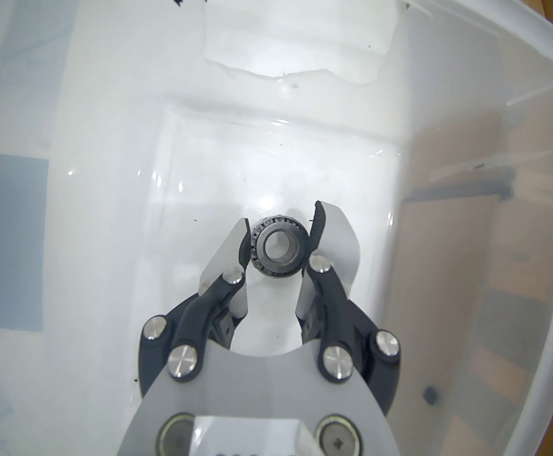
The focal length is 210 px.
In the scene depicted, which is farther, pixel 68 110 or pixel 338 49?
pixel 338 49

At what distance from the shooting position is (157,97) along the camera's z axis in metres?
0.128

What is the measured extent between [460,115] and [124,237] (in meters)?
0.261

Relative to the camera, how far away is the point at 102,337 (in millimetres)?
127

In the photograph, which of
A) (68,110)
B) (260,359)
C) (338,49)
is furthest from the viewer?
(338,49)

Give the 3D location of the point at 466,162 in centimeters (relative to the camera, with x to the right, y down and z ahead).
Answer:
(10.5, -3.0, 10.3)

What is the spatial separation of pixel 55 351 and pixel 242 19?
0.847ft

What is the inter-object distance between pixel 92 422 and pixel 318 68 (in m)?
0.298

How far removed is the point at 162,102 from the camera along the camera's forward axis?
129 millimetres

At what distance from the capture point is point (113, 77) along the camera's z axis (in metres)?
0.125

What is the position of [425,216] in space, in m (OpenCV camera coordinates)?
(0.097, -0.001, 0.125)

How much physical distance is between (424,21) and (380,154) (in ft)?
0.395

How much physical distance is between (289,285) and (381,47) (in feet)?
0.619

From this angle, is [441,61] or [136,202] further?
[441,61]

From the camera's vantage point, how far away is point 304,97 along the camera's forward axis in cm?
14.0

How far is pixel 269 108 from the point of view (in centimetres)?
13.7

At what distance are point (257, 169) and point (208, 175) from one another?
0.032m

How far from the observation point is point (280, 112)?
0.138m

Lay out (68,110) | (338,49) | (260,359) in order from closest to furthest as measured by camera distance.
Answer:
(260,359) → (68,110) → (338,49)

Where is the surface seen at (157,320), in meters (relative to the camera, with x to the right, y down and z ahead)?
(-0.040, 0.036, 0.071)

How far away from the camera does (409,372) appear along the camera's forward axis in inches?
4.52

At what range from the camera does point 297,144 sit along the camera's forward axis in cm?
14.0

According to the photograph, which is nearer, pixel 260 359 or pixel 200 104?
pixel 260 359
